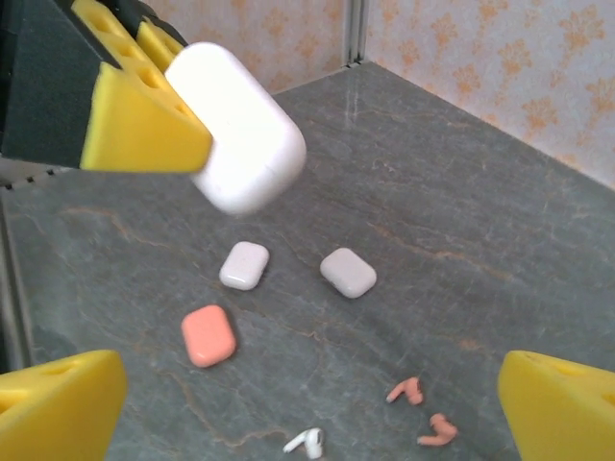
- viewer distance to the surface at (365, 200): 51.1 cm
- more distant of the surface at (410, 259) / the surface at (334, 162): the surface at (334, 162)
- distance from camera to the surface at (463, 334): 37.5 cm
